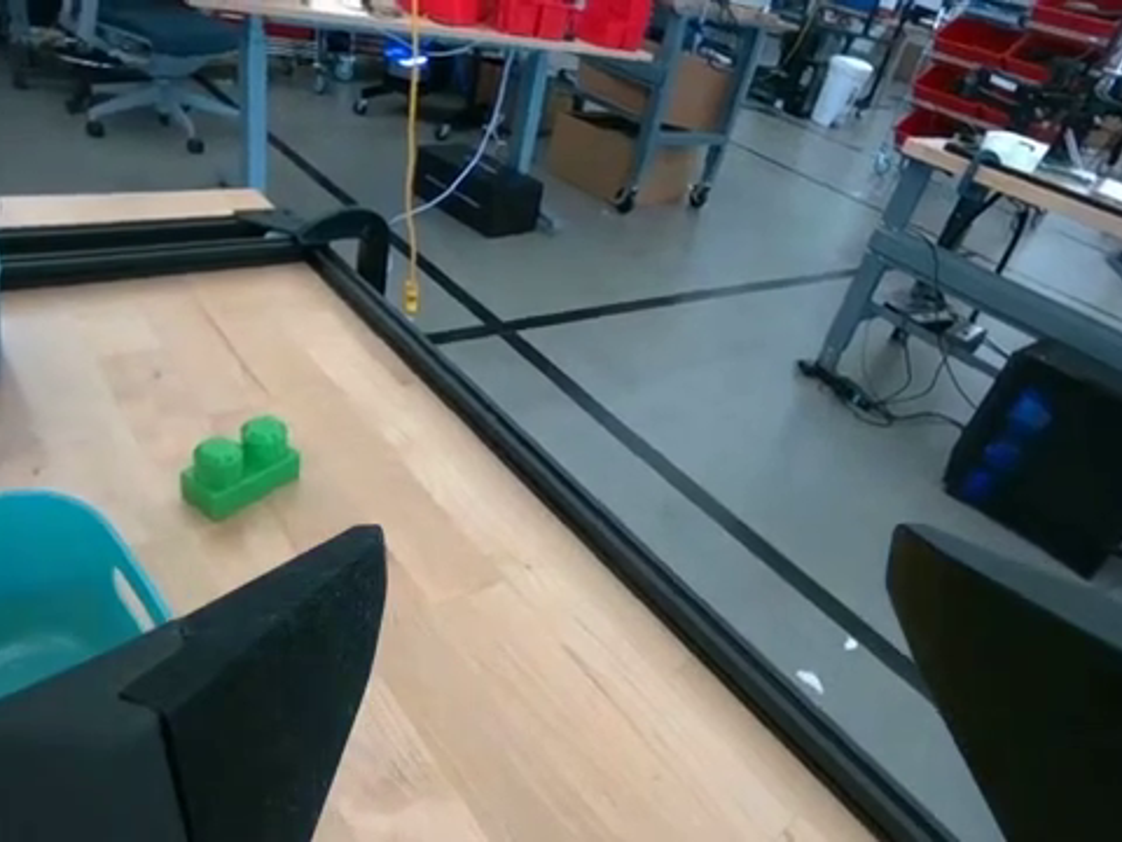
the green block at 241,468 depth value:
43.9 cm
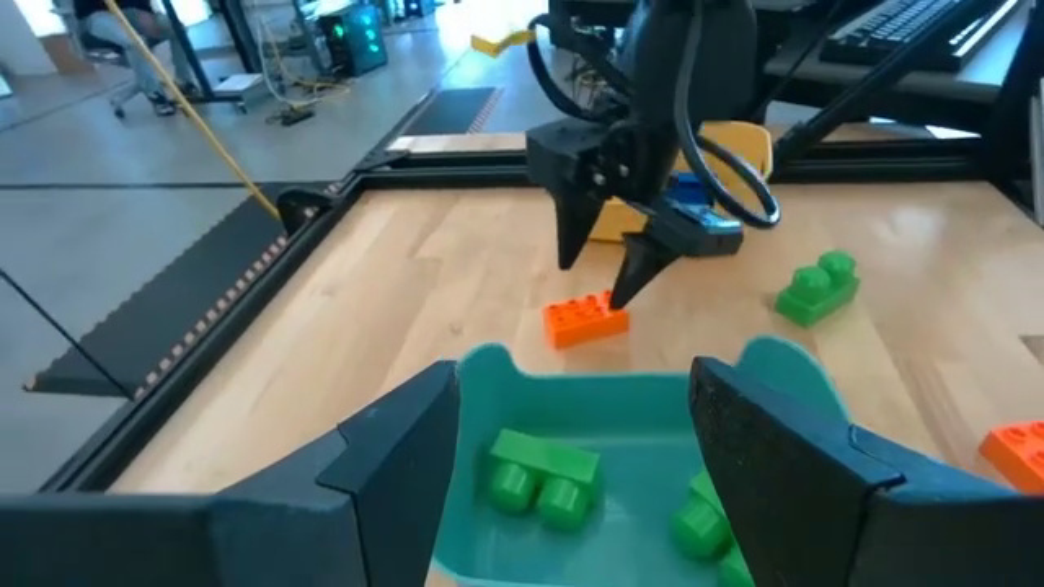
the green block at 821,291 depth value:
40.3 cm
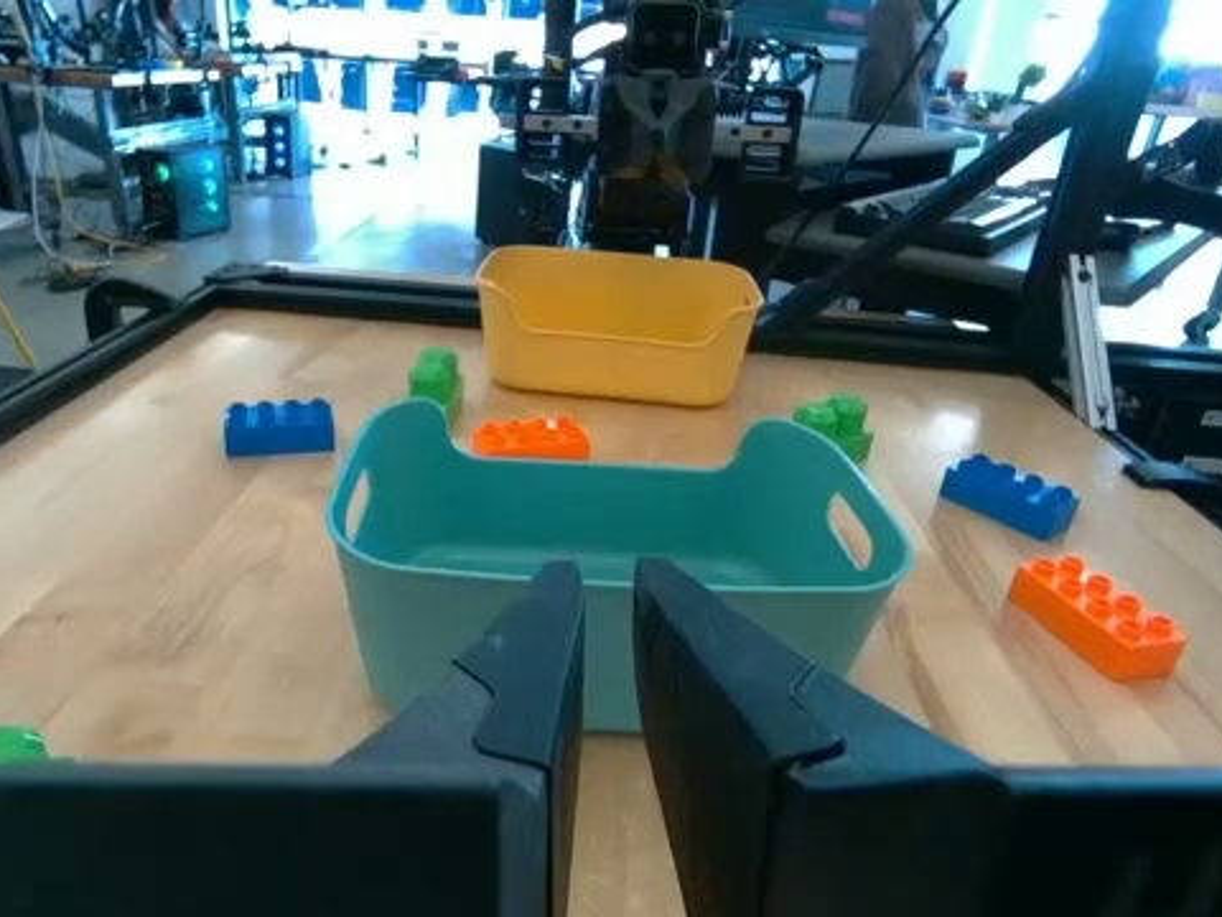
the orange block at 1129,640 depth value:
34.4 cm
